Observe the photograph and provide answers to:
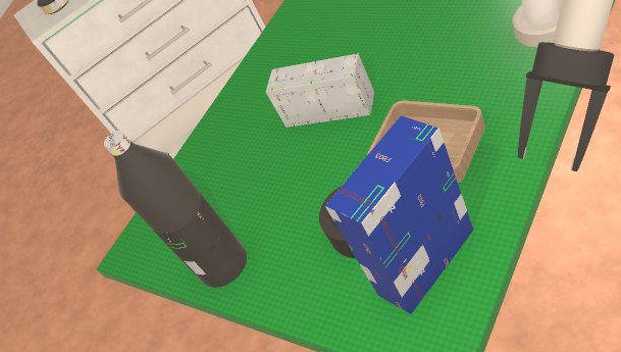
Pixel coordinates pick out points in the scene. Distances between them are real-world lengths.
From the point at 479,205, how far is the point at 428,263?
0.143 meters

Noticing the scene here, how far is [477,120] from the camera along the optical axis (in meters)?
1.033

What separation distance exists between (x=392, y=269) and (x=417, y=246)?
0.168 ft

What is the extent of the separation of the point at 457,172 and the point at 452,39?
33.8cm

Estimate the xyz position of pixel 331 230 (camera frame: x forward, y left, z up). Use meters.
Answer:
(0.984, -0.032, -0.080)

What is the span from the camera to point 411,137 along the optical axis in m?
0.805

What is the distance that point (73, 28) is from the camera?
5.982ft

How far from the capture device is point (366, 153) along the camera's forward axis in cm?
112.4

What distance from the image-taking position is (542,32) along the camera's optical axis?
3.618ft

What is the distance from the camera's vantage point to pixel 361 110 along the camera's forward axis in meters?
1.175

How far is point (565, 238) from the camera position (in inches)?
64.89

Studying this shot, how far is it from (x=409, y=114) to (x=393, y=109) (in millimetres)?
36

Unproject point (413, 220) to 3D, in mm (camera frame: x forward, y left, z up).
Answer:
(825, -128, -56)

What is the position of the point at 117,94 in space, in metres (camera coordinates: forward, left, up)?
(1.986, 0.573, 0.242)

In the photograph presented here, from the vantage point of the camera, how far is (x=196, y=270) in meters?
1.029

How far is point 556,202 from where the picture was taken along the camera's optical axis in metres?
1.722

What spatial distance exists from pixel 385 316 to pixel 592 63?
16.46 inches

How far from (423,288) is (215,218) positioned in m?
0.325
